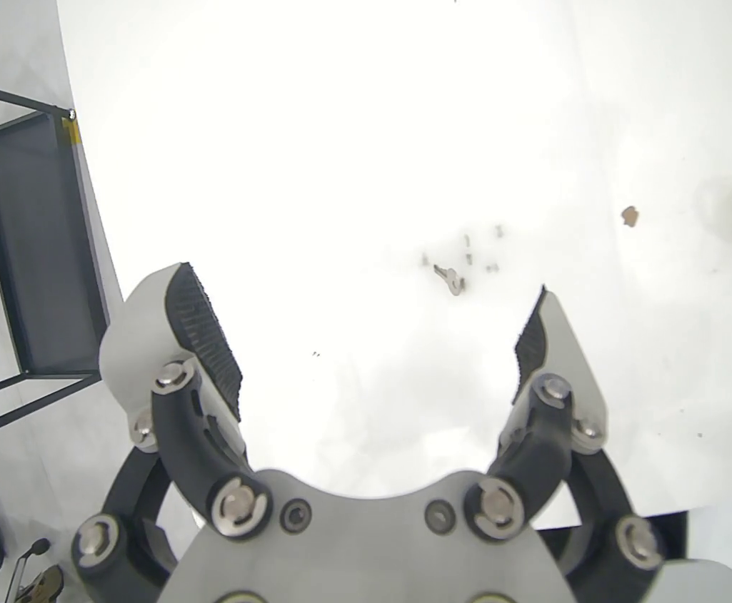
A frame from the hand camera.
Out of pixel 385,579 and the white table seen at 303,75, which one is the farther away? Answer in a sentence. Between pixel 385,579 and the white table seen at 303,75, the one lying at greater depth is the white table seen at 303,75.
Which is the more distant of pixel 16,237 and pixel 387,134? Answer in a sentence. Out of pixel 16,237 and pixel 387,134, the one further from the camera is pixel 16,237.
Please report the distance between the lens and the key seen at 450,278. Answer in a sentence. The key seen at 450,278 has a depth from the camera of 25.2 centimeters.
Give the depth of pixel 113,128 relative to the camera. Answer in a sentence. Seen from the camera, pixel 113,128 lies at a depth of 27.6 centimeters.
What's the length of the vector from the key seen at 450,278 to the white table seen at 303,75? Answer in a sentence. The distance separating the key seen at 450,278 and the white table seen at 303,75 is roughly 18.6 centimeters.
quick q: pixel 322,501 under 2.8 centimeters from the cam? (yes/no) No
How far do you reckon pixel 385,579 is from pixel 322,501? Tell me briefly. The estimated distance from pixel 322,501 to pixel 385,579 is 1.6 centimeters.
